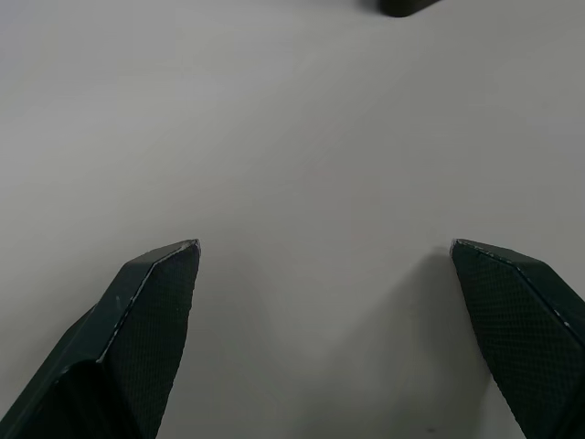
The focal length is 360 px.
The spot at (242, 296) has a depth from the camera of 103 mm.
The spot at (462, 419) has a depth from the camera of 83 mm.
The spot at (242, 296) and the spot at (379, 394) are 44 mm apart.
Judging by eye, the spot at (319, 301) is 102 mm from the camera.
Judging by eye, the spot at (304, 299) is 102 mm from the camera.
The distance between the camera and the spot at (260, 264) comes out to 108 mm.
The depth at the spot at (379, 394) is 87 mm.
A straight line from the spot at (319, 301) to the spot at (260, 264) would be 21 mm long.
